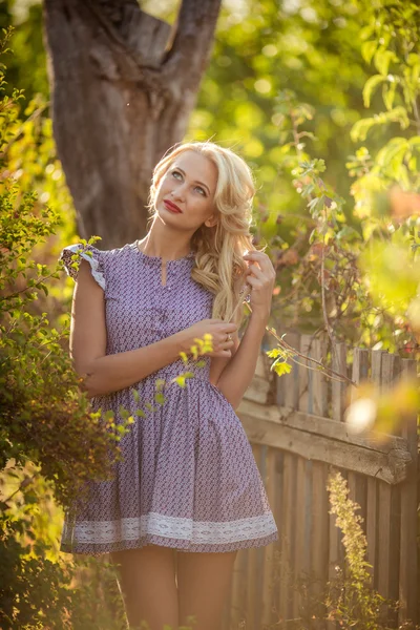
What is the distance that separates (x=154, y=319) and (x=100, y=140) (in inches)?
169

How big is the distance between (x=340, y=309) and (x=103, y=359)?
2538mm

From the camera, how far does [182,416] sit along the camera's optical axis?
502 cm

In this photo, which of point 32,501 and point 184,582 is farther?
point 184,582

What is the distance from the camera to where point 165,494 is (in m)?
4.78

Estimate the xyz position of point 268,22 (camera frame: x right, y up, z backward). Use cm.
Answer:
(99, 496, -2552)

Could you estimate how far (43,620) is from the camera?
3.77 m

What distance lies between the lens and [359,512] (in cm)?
655

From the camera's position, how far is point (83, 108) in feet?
30.2

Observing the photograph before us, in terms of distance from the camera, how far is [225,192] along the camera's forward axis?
544 centimetres

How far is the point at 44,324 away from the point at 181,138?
16.6 feet

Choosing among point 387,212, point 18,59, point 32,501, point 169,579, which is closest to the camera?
point 32,501

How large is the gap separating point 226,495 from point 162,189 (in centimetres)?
113

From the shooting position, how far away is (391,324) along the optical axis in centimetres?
695

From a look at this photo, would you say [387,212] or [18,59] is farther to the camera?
[18,59]

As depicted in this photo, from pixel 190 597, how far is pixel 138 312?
97 cm

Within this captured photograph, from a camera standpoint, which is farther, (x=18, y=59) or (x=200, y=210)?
(x=18, y=59)

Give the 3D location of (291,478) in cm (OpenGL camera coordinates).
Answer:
(39, -79, -729)

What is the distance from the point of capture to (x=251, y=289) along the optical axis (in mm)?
5418

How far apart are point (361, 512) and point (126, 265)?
1863 mm

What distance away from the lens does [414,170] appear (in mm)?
7025

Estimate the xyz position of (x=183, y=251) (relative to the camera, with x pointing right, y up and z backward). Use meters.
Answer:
(-0.10, 0.24, -5.59)

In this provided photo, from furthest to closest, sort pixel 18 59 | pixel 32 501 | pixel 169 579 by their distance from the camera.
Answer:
pixel 18 59 > pixel 169 579 > pixel 32 501
